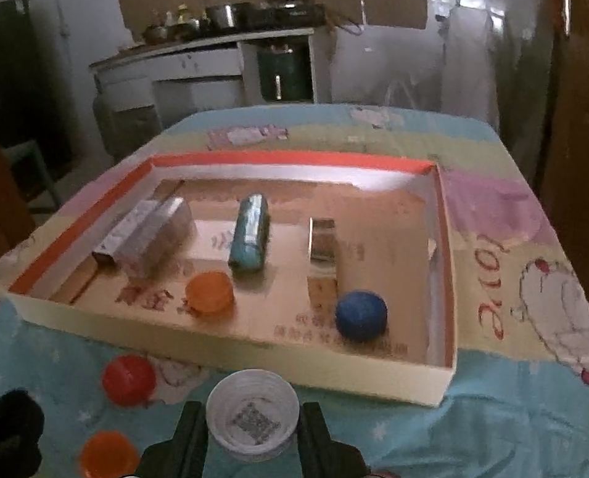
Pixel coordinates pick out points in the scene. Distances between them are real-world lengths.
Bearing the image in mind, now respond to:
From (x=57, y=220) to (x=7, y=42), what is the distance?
2.59 metres

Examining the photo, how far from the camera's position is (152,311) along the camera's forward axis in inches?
9.36

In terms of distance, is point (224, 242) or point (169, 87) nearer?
point (224, 242)

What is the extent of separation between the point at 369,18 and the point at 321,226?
197.8 cm

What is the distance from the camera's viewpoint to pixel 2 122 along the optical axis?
1.93 m

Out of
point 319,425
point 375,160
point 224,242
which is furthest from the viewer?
point 375,160

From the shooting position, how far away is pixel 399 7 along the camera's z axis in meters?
1.71

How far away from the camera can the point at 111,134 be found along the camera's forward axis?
6.876 feet

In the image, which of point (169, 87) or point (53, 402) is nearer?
point (53, 402)

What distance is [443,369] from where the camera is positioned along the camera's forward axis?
0.492 feet

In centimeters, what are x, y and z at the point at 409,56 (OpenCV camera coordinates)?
(62.2, -99.9, 182.4)

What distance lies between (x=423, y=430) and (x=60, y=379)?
21.5cm

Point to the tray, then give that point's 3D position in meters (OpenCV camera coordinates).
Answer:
(386, 385), at (0.044, 0.067, 0.165)

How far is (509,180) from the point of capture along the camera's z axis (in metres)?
0.38

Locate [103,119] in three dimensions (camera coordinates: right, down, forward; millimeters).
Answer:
(-1138, -792, 2080)

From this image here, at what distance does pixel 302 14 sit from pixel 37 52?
200.8cm

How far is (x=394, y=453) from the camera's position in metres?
0.15

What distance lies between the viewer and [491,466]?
0.451 ft
